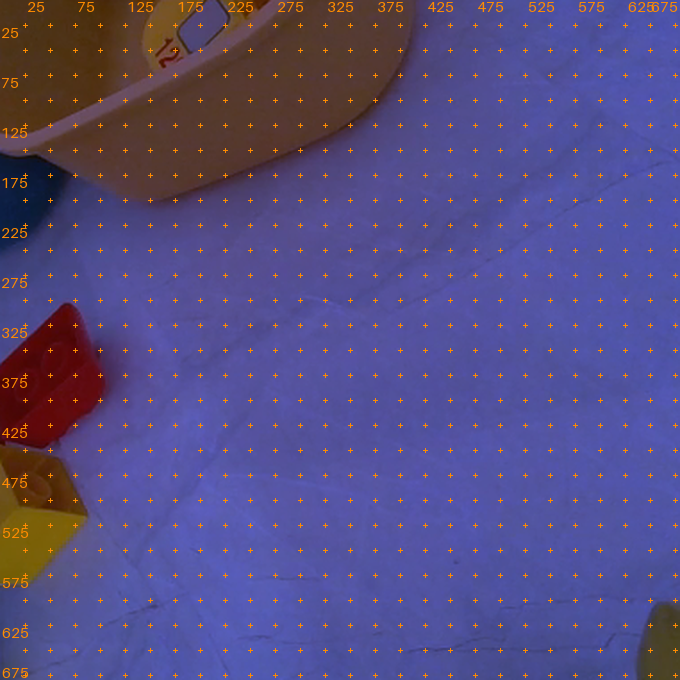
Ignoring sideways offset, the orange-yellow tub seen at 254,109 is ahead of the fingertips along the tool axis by 0.165 m.
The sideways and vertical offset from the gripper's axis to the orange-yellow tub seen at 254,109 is 0.010 m left and 0.051 m up.
